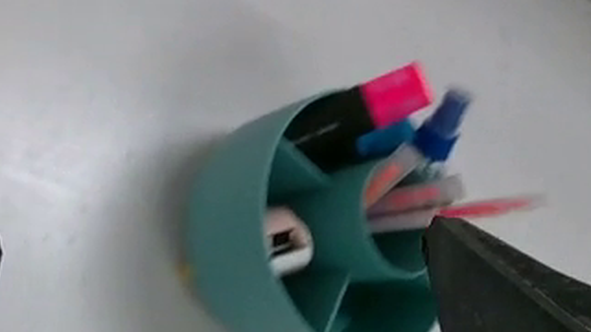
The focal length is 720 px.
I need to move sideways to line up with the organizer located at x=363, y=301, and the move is 83mm to the right.
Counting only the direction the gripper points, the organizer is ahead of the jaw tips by 126mm.
